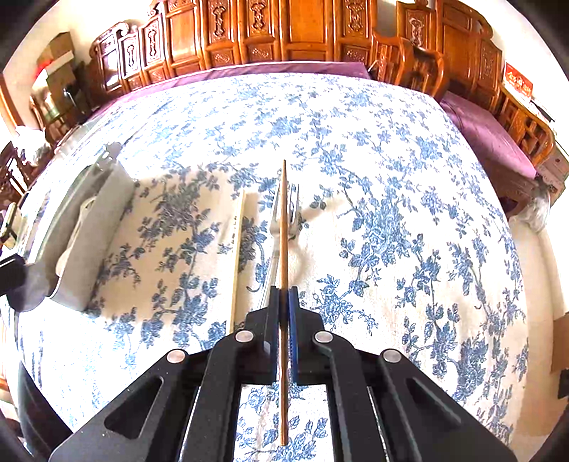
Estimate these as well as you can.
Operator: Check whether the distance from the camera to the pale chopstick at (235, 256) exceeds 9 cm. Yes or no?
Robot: Yes
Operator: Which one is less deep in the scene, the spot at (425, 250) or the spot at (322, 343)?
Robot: spot at (322, 343)
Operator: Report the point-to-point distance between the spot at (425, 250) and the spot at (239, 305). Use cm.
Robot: 18.6
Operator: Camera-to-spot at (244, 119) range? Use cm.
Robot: 32.1
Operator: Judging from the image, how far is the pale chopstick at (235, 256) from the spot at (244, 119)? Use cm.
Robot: 25.0
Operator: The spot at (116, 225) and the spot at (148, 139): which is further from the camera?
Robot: spot at (148, 139)
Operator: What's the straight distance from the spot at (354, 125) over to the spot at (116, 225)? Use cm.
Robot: 37.3
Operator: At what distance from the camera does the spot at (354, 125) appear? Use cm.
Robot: 29.6
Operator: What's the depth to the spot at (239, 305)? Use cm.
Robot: 17.6
